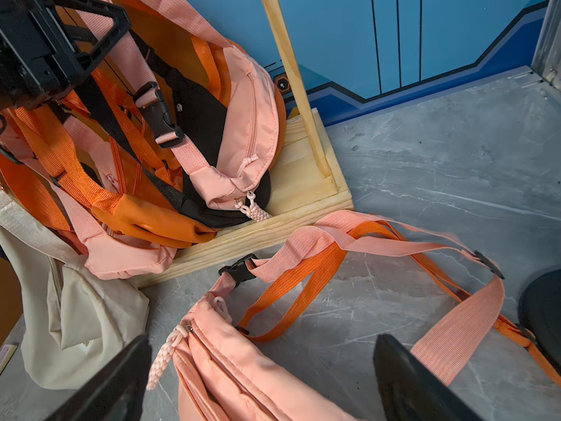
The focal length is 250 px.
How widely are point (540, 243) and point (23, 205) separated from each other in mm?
658

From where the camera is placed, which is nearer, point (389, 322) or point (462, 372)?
point (462, 372)

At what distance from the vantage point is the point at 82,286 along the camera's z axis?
0.330 m

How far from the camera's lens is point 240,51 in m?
0.398

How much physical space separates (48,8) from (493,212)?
0.493 metres

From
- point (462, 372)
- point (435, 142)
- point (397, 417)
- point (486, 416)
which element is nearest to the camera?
point (397, 417)

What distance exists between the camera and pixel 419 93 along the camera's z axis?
543 millimetres

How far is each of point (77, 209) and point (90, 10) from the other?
210 millimetres

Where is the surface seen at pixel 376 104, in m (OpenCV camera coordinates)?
(0.207, -0.217, 0.563)

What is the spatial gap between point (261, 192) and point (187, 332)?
0.827 ft

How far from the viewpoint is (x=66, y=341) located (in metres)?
0.342

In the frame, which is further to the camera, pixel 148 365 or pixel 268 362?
pixel 268 362

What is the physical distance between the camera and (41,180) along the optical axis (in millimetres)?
356

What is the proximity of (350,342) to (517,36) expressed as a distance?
1.853 ft

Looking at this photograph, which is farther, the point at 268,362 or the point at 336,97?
the point at 336,97

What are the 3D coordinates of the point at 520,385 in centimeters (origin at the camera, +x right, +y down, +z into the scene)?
(21.6, 14.7, 24.7)

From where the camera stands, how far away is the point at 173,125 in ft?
0.966

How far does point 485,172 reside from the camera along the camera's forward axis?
379 millimetres

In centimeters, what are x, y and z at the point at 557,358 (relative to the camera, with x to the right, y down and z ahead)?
(23.8, 11.9, 23.8)

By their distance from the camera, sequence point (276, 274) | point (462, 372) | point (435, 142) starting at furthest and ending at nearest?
point (435, 142), point (276, 274), point (462, 372)

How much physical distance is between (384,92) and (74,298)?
65.0 cm

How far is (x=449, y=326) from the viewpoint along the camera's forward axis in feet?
0.845

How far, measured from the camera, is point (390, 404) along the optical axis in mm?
90
